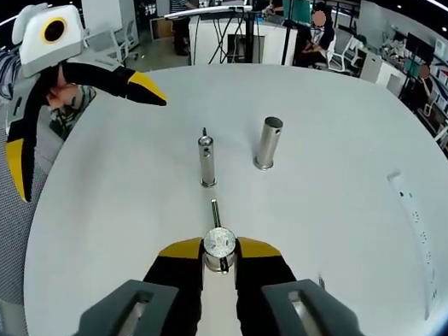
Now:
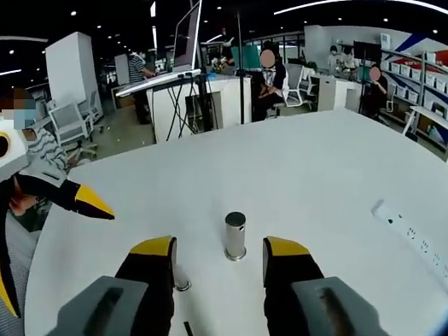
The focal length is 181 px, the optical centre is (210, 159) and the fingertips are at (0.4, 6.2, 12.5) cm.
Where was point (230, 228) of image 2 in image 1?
[267, 130]
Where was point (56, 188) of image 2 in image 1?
[109, 72]
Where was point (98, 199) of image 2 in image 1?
[153, 84]
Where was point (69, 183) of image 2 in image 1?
[123, 69]
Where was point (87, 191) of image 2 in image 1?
[142, 77]
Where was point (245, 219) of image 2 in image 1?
[282, 124]
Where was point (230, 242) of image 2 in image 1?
[262, 150]
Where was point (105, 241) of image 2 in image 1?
[140, 140]
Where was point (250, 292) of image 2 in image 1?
[270, 202]
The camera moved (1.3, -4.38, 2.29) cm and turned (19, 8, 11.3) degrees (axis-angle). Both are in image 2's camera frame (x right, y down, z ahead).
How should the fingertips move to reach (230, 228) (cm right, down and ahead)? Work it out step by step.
Match in image 1: (267, 130)
Lens distortion: too large to triangulate
Depth ≈ 15.9 cm
Right of the camera ≈ 1.8 cm
Down from the camera ≈ 6.5 cm
Offset = (right, down, depth) − fingertips = (1.8, 6.5, 15.9) − (0.4, 6.2, 12.5) = (1.4, 0.3, 3.4) cm
Between the fingers? no
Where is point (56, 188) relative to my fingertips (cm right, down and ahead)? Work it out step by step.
Match in image 1: (109, 72)
Lens distortion: too large to triangulate
Depth ≈ 13.9 cm
Right of the camera ≈ -16.4 cm
Down from the camera ≈ 3.1 cm
Offset = (right, down, depth) − fingertips = (-16.4, 3.1, 13.9) − (0.4, 6.2, 12.5) = (-16.8, -3.1, 1.4) cm
Between the fingers? no
